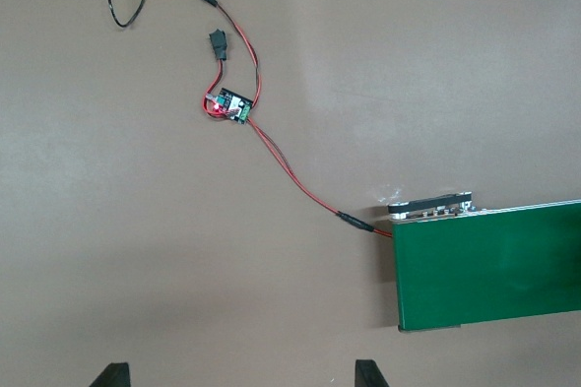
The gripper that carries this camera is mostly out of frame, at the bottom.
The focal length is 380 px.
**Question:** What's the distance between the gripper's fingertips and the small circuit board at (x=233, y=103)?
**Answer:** ~444 mm

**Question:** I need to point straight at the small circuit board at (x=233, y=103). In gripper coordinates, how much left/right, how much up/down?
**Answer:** 40 mm to the left; 201 mm up

